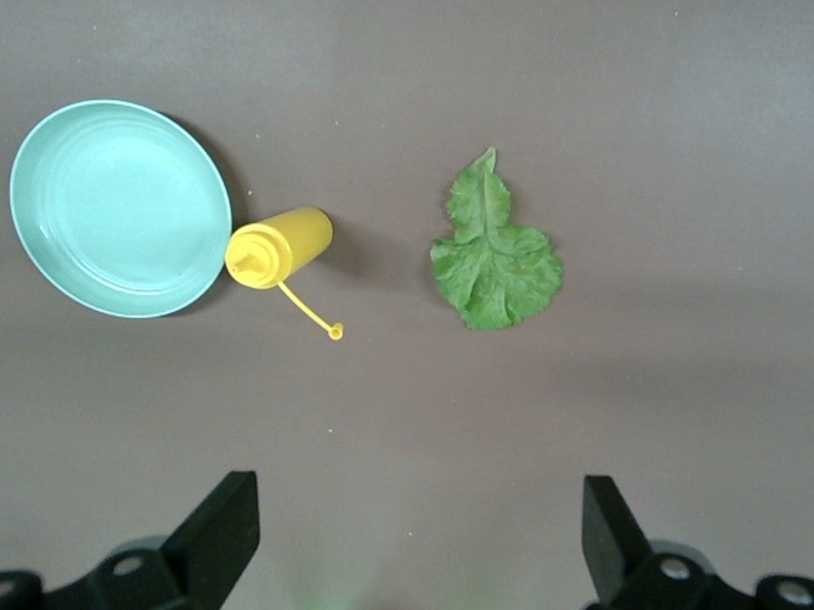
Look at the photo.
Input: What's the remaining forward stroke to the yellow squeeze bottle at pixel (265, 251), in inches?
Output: 8.9
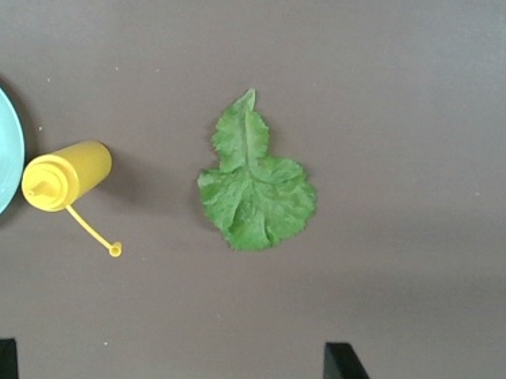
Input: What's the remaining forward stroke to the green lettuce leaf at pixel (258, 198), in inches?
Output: 15.6
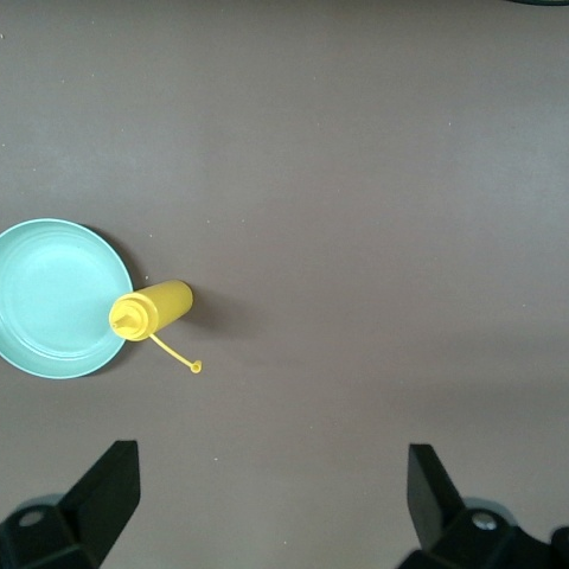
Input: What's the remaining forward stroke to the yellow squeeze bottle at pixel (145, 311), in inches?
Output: 10.8
